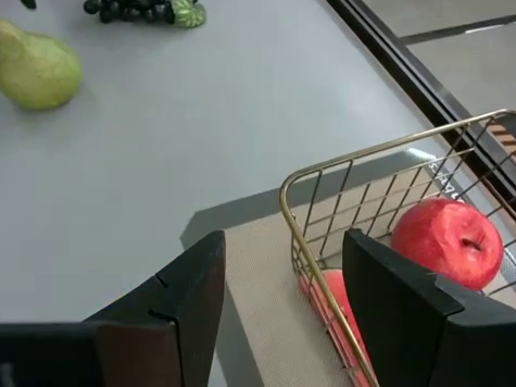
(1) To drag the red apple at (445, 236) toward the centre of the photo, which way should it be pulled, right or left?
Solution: left
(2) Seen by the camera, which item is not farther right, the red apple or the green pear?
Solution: the green pear
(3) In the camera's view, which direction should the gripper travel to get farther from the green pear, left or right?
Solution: right
